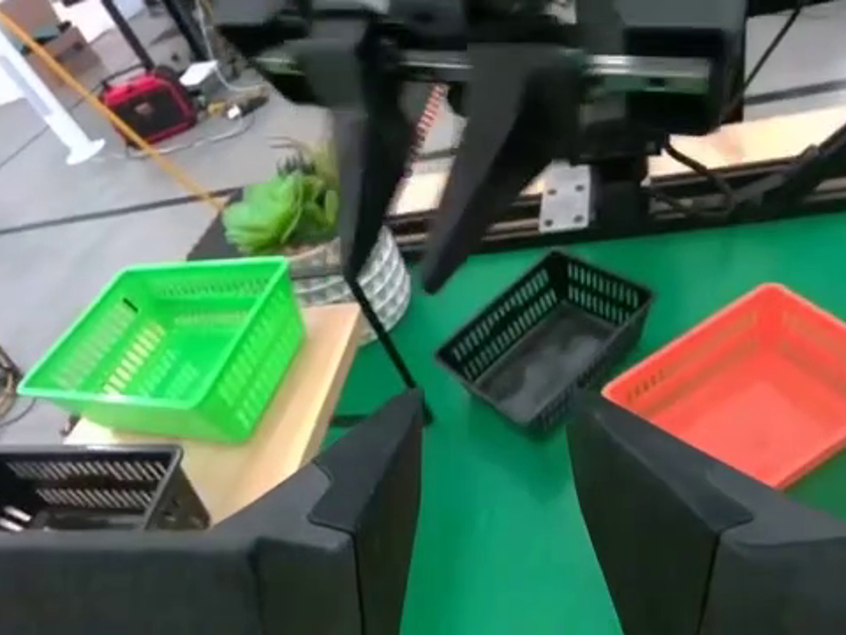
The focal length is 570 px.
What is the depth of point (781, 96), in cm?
213.0
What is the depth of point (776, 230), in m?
0.514
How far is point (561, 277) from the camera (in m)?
0.516
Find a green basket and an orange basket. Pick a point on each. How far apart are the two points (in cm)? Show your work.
Green basket: at (166, 364), depth ~ 40.6 cm
Orange basket: at (774, 385), depth ~ 41.2 cm
Difference across the image ~ 43.8 cm
Depth difference = 41.2 - 40.6 = 0.6 cm
Total distance = sqrt(difference across the image**2 + depth difference**2) = sqrt(43.8**2 + 0.6**2) = 43.8 cm
